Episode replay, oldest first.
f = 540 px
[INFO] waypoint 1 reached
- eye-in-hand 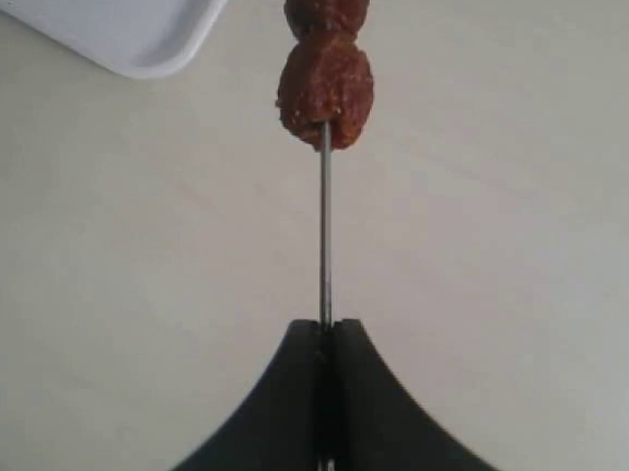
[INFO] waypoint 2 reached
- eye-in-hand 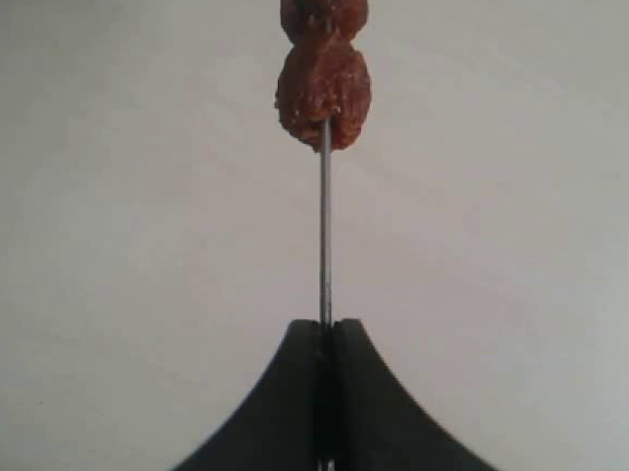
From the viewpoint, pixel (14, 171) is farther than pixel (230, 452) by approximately 16.9 cm.
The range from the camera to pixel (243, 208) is 24.3 cm.
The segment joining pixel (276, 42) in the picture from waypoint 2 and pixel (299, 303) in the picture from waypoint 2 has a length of 11.7 cm.
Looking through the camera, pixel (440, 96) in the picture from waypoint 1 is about 27.3 cm away.
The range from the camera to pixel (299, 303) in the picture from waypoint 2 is 24.9 cm.
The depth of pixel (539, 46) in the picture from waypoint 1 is 27.0 cm.
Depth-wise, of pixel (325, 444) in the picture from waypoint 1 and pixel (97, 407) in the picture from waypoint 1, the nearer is pixel (325, 444) in the picture from waypoint 1.
